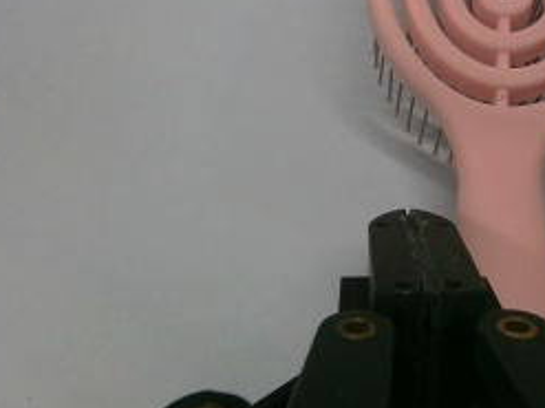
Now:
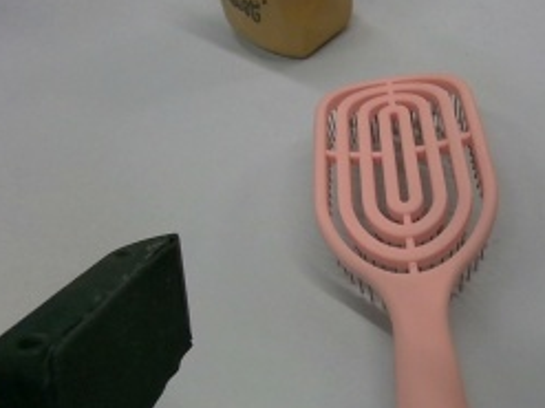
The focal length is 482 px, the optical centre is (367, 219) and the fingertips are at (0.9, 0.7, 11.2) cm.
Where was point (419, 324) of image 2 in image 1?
[499, 177]
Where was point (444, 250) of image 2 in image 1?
out of view
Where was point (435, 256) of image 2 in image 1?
[538, 87]
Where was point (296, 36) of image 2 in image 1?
out of view
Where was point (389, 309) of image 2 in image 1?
[456, 153]
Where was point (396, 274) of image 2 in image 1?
[474, 102]
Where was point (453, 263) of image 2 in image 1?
out of view
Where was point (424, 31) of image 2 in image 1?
out of view
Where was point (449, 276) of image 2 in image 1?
out of view
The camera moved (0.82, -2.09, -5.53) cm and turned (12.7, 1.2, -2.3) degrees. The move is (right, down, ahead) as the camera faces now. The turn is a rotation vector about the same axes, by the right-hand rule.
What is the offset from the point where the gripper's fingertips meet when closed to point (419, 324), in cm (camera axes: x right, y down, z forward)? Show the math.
In image 1: (499, 177)
Lens distortion: small
Corrected for the turn = (499, 177) rotated by (-12.7, -1.2, 2.3) degrees = (488, 289)
Shift in x = 488 - 419 = 69 px
Pixels from centre = 488 - 367 = 121 px
Depth = (focal length * move right - pixels from centre * move ahead) / shift = (482 * 0.82 - 121 * (-5.53)) / 69 = (395.24 - (-669.13)) / 69 = 1064.37 / 69 = 15.4 cm
Right of the camera = (x - centre x) * depth / focal length = (419 - 367) * 15.4 / 482 = 1.7 cm
Down from the camera = (y - centre y) * depth / focal length = (324 - 219) * 15.4 / 482 = 3.4 cm
Offset = (right, down, depth) - fingertips = (1.7, 3.4, 15.4) - (0.9, 0.7, 11.2) = (0.8, 2.7, 4.2) cm
Would closing now pinch that exact spot? no
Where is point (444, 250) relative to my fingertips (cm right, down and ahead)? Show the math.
In image 1: out of view, so can't triangulate
Depth by eye ≈ 17.8 cm
Right of the camera = (x - centre x) * depth / focal length = (444 - 367) * 17.8 / 482 = 2.8 cm
Down from the camera = (y - centre y) * depth / focal length = (250 - 219) * 17.8 / 482 = 1.1 cm
Offset = (right, down, depth) - fingertips = (2.8, 1.1, 17.8) - (0.9, 0.7, 11.2) = (1.9, 0.4, 6.6) cm
Would closing now pinch that exact spot? no
